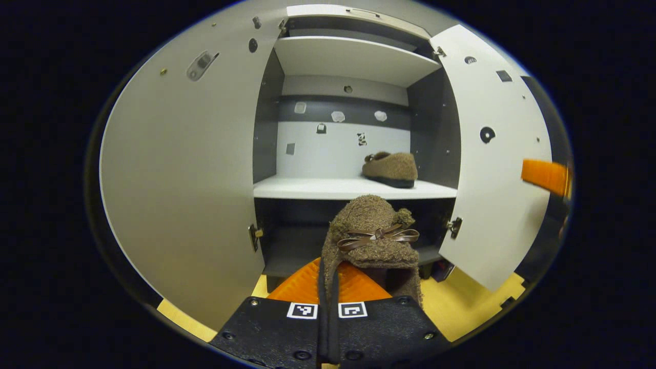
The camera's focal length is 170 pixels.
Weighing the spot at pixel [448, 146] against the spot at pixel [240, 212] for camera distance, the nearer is the spot at pixel [240, 212].
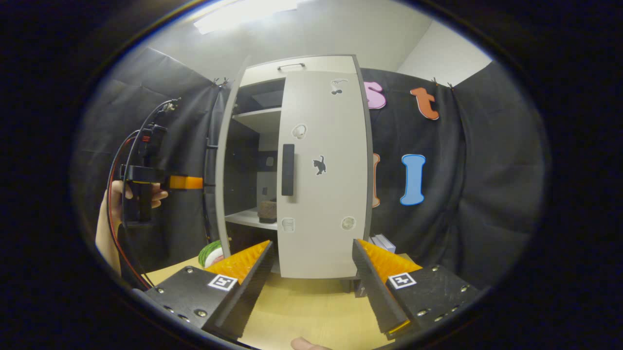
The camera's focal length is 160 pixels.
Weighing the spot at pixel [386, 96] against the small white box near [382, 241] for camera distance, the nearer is the small white box near [382, 241].
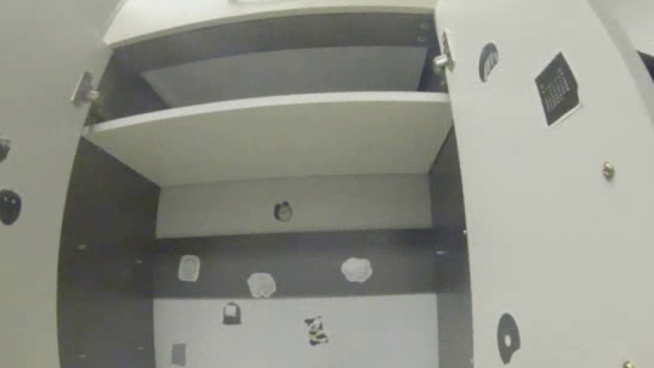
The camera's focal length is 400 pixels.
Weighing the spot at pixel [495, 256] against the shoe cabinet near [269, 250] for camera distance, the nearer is the spot at pixel [495, 256].
